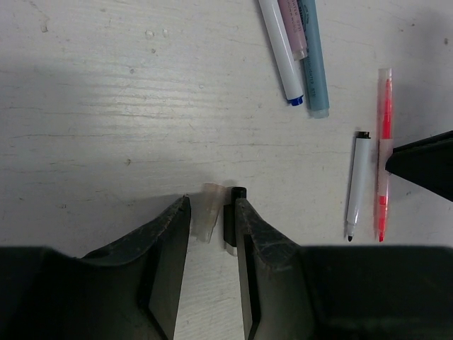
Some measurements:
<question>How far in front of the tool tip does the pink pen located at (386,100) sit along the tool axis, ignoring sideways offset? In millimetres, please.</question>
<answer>I'd say 99 millimetres.</answer>
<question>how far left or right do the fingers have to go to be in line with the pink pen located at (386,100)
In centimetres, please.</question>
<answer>For the pink pen located at (386,100): 13.4 centimetres right.</answer>
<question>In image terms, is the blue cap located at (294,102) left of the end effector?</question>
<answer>no</answer>
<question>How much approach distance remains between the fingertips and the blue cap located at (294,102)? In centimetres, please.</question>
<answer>Estimated 5.8 centimetres.</answer>
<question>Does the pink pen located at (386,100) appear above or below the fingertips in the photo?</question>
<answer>In the photo, the pink pen located at (386,100) is above the fingertips.</answer>
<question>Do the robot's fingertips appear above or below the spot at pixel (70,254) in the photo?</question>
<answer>In the photo, the robot's fingertips are above the spot at pixel (70,254).</answer>
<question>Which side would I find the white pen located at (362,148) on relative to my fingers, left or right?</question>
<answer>Right.</answer>
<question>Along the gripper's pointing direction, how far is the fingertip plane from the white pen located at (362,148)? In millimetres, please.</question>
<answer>The white pen located at (362,148): 63 millimetres.</answer>
